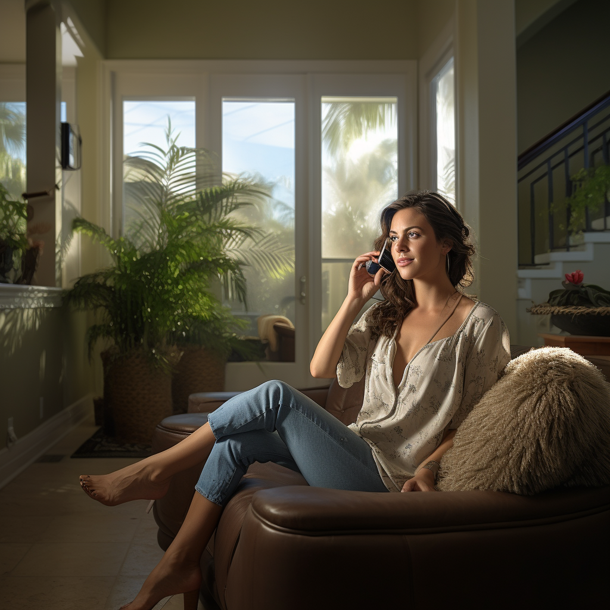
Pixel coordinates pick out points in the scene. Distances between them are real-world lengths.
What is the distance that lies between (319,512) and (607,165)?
13.2 ft

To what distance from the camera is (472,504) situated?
3.24ft

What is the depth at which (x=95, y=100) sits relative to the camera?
414cm

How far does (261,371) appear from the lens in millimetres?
4203

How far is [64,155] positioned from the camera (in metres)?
3.51

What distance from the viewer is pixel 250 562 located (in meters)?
0.96

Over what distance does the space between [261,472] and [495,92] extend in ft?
7.79

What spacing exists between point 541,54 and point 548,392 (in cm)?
561

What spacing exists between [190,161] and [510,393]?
312 centimetres

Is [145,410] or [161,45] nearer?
[145,410]

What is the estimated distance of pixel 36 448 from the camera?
306cm

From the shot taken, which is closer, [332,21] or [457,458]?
[457,458]

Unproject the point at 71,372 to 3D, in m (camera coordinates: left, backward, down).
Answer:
(1.54, -3.79, 0.44)

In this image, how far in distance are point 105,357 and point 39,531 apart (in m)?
1.45

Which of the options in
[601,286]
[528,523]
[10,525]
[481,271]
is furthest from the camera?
[601,286]

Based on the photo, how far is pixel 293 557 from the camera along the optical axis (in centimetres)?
91

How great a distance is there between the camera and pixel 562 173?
217 inches

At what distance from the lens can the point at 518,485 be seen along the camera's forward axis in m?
1.02

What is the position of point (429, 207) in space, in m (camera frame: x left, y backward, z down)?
(-0.32, -1.49, -0.25)

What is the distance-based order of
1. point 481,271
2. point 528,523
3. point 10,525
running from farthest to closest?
point 481,271 > point 10,525 > point 528,523

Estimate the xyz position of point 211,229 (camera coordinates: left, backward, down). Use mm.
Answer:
(559, -3447, -456)

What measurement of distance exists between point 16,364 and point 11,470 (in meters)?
0.51
